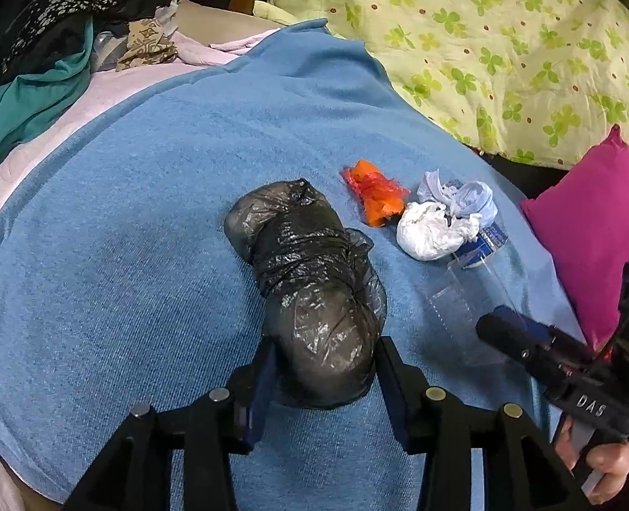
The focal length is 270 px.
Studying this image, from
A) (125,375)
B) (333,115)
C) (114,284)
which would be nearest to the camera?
(125,375)

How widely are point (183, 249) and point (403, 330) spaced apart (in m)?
0.152

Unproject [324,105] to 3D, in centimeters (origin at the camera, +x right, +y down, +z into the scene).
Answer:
(1.2, -21.0, 33.5)

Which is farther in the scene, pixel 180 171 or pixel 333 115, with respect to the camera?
pixel 333 115

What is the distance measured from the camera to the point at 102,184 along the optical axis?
14.9cm

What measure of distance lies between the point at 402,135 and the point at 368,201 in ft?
0.743

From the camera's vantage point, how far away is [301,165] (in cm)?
23.3

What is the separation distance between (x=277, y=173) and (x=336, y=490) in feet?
0.741

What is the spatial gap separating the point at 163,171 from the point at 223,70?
0.923 ft

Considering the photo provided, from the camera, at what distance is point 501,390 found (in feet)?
0.555

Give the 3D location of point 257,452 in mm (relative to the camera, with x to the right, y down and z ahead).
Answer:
(-29, 95, 104)

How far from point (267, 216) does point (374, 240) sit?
0.339 feet

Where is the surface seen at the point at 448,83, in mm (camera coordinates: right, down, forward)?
(411, -553, 644)

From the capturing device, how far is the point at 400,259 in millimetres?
212

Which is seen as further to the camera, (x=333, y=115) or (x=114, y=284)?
(x=333, y=115)

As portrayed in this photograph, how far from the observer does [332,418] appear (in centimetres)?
12.5

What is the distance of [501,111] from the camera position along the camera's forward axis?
65.6 cm

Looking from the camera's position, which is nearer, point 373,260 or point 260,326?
point 260,326

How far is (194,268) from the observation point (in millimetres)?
145

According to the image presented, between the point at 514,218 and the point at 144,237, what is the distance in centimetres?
56.0

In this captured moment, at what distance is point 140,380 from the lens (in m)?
0.101

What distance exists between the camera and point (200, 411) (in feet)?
0.208

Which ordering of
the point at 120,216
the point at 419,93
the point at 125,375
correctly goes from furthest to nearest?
the point at 419,93 > the point at 120,216 > the point at 125,375
